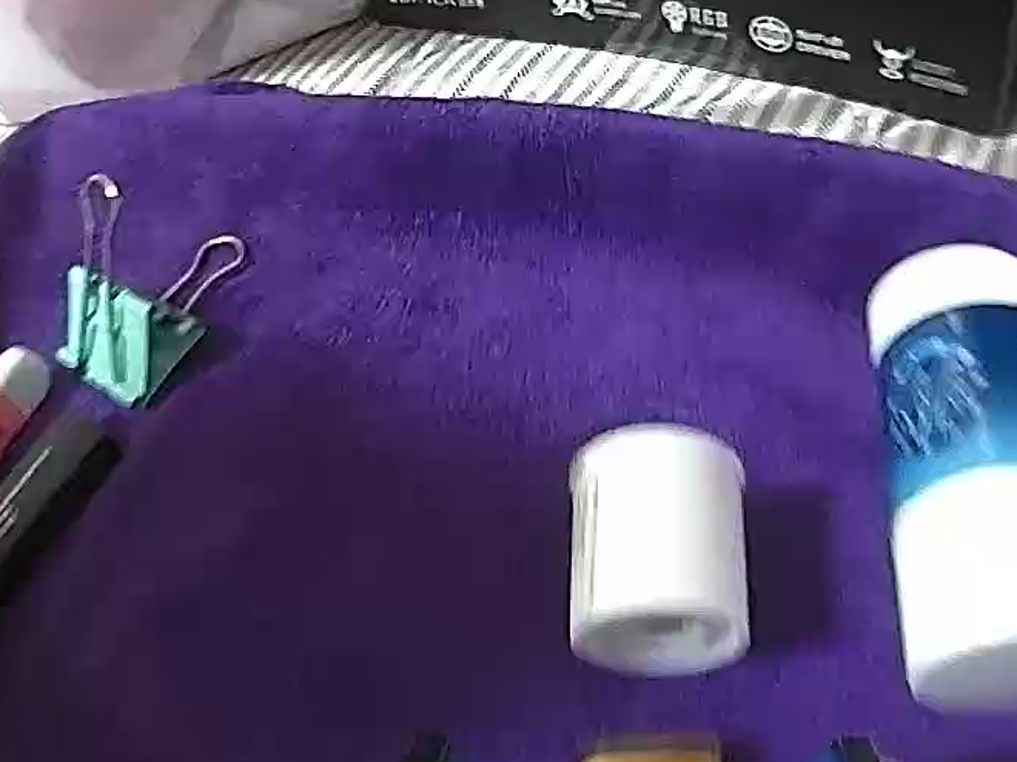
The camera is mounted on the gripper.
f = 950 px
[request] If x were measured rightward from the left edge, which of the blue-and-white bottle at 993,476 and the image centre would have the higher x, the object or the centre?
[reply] the object
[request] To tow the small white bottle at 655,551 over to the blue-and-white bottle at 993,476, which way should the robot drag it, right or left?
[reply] right
